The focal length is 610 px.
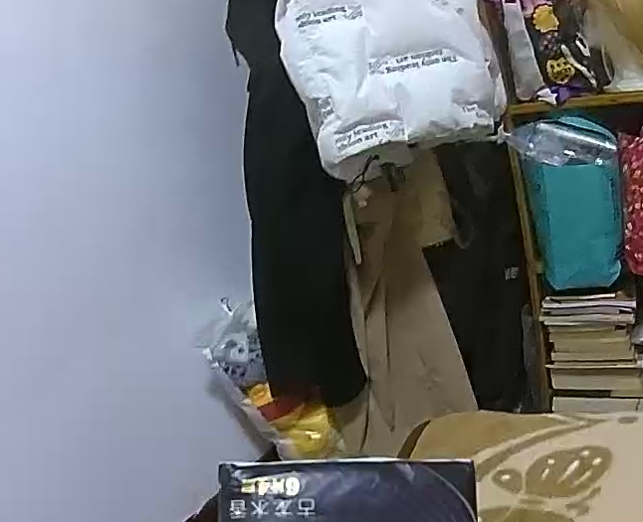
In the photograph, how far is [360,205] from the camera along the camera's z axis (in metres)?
1.141

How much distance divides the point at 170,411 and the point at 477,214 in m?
0.769

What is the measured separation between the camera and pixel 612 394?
114.9cm

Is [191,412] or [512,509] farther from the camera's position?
[191,412]

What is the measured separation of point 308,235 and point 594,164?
1.743ft

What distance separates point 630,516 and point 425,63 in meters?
0.700

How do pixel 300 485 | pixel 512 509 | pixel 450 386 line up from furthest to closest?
pixel 450 386
pixel 512 509
pixel 300 485

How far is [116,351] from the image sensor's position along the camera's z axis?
3.682 ft

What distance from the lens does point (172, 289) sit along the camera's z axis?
4.035 ft

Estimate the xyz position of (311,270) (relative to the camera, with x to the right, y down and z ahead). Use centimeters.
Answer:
(-1.9, 1.8, 112.8)

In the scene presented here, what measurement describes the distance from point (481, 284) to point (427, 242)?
0.170 meters

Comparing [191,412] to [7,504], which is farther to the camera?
[191,412]

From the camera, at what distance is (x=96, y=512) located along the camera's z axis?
1.043 m

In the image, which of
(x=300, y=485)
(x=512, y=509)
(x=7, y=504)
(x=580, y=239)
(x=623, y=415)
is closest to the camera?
(x=300, y=485)

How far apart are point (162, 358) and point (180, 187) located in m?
0.356

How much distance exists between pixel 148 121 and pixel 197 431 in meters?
0.657

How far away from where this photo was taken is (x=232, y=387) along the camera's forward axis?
3.957 ft

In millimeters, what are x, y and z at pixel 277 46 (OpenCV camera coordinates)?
(-80, -385, 1044)

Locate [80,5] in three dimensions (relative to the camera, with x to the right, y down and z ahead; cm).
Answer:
(-48.1, -54.0, 110.5)

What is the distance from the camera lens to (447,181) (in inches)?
50.12

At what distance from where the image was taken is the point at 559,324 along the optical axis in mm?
1156

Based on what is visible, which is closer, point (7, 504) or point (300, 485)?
point (300, 485)

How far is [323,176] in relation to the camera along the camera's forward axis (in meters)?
1.115
